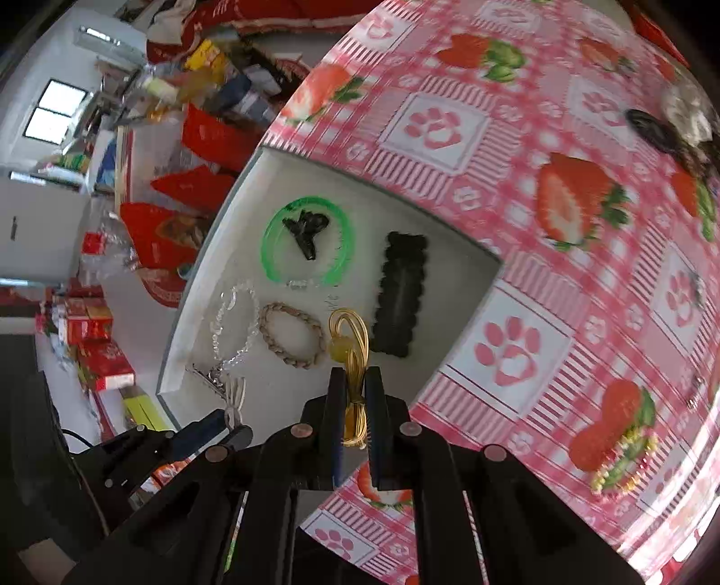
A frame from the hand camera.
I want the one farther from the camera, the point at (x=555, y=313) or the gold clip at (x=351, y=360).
The point at (x=555, y=313)
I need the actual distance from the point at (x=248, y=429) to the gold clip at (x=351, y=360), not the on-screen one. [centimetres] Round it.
Approx. 10 cm
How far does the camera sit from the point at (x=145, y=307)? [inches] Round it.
Approx. 49 in
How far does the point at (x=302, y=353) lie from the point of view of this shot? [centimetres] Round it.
Approx. 21 cm
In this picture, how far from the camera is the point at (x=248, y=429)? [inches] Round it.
Approx. 7 in
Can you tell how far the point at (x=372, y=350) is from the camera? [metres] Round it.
Approx. 0.19 m
